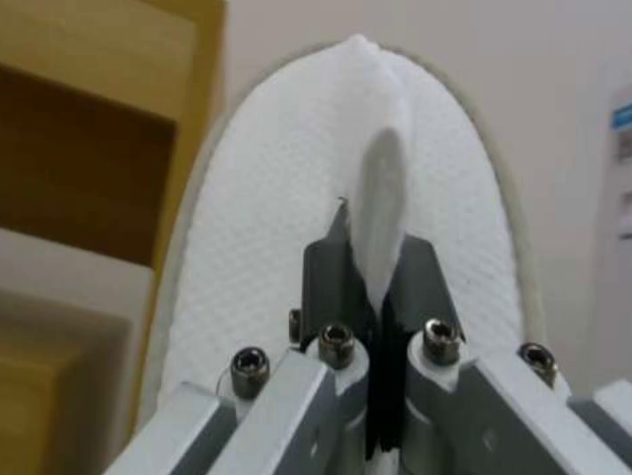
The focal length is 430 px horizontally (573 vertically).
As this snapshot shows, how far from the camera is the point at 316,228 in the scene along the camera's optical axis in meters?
0.16

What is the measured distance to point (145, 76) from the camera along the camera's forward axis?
40.5cm

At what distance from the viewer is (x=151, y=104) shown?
1.329ft

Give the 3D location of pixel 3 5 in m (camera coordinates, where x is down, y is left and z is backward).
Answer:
(-0.154, 0.277, -0.380)

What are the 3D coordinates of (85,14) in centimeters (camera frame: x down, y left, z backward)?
(-15.4, 21.3, -39.6)

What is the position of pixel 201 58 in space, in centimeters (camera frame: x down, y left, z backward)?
(-13.0, 11.0, -41.4)

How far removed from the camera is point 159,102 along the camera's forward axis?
407mm

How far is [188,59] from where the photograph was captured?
413 millimetres

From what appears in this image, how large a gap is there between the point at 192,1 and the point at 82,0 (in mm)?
98

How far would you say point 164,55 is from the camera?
0.41 meters

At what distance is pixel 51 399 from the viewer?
14.64 inches

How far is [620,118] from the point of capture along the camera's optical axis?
2.624ft

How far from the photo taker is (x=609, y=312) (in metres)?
0.78
